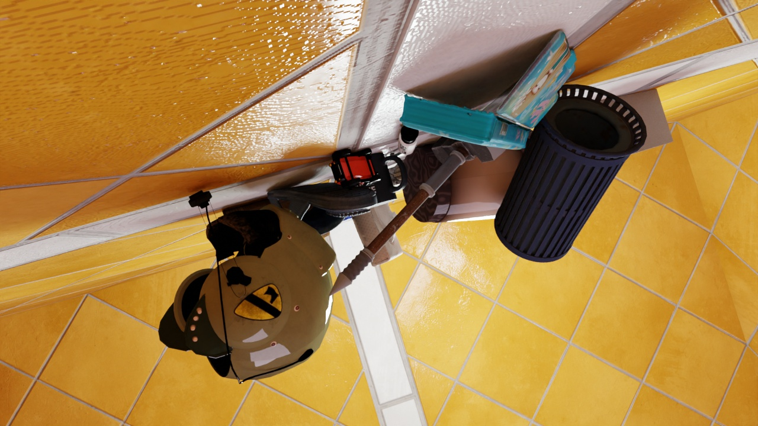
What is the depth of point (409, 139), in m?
0.718
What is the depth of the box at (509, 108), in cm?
58.8
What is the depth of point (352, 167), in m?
0.746
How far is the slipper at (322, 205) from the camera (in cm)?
85.6
